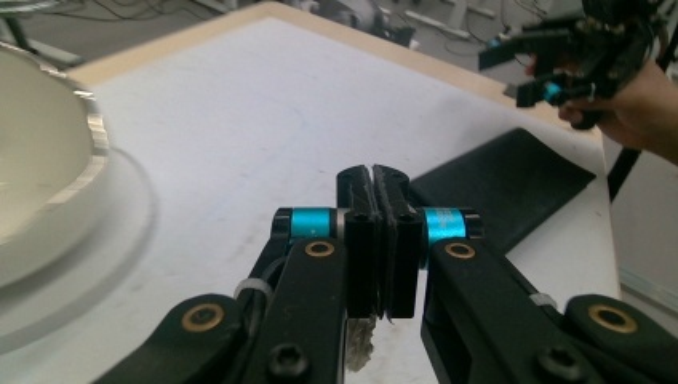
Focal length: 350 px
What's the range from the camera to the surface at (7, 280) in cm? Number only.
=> 16.9
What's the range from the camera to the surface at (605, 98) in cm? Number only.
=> 30.3
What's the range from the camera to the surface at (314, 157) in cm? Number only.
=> 32.3
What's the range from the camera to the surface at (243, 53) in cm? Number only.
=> 44.4
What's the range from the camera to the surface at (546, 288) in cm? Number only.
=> 26.0
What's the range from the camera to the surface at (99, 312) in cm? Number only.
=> 19.7
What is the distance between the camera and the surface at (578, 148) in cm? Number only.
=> 41.4
